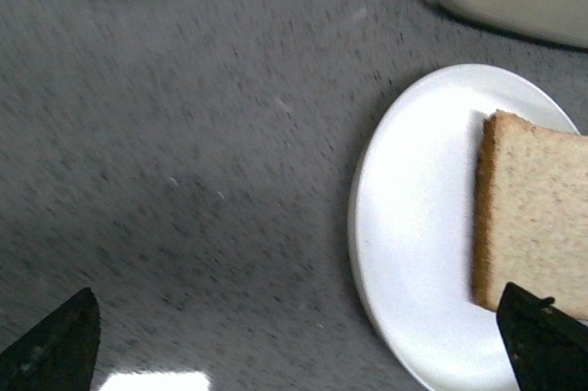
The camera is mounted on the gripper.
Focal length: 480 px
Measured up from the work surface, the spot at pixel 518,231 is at 0.022m.
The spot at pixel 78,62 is 0.000m above the work surface.
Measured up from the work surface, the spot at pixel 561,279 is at 0.026m.
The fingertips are 0.110m off the work surface.
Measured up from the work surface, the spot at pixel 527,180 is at 0.023m.
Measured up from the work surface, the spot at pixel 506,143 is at 0.021m.
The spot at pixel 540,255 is 0.024m above the work surface.
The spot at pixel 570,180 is 0.027m above the work surface.
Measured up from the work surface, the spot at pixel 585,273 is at 0.028m.
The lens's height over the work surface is 0.202m.
